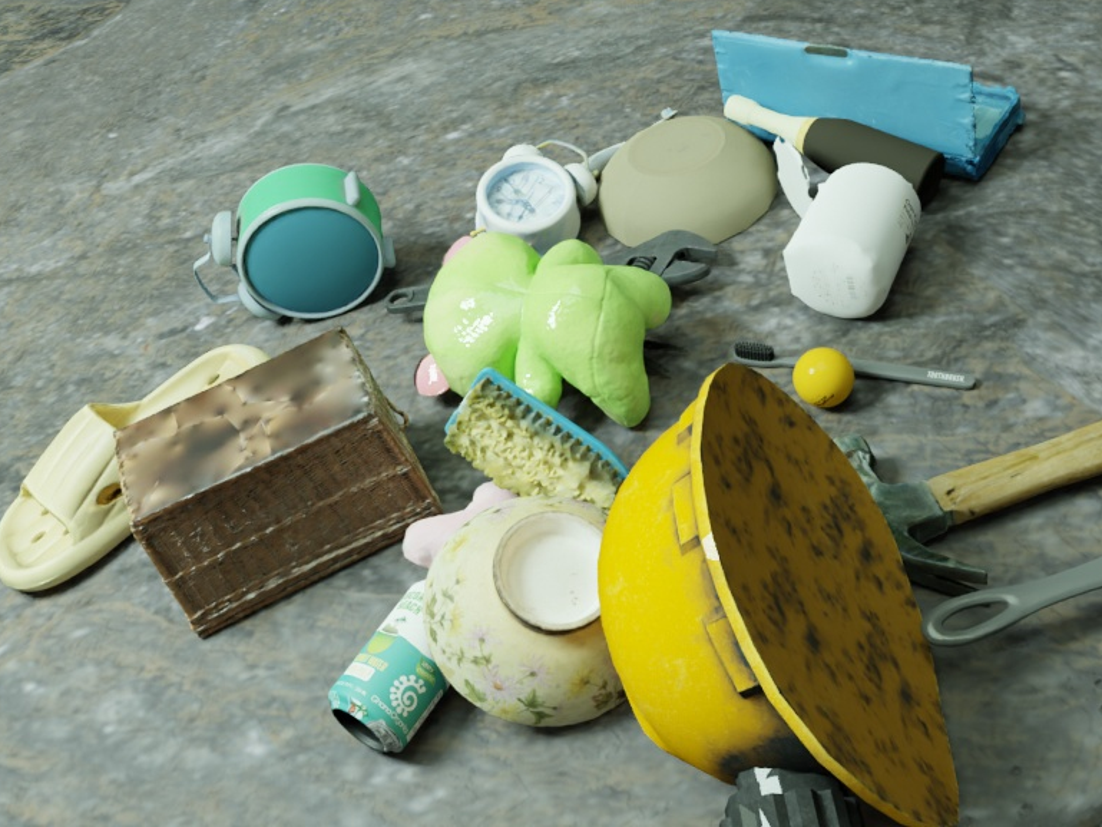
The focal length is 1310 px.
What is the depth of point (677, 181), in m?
1.067
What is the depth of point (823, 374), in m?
0.860
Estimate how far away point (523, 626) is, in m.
0.731
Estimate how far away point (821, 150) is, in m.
1.022
